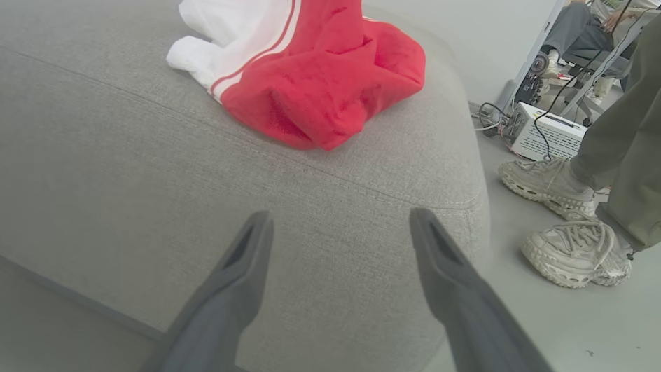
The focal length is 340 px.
- dist the clothing at (320, 74) to the point at (158, 244)? (Unit: cm) A rough figure will do. Leave out the unit.
= 18
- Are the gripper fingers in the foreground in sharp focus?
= No, the gripper fingers in the foreground appear blurred.
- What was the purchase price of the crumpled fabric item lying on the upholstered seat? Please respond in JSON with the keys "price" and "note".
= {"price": null, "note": "The purchase price cannot be determined from the photo."}
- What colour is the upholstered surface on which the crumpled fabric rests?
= The upholstered surface is grey.
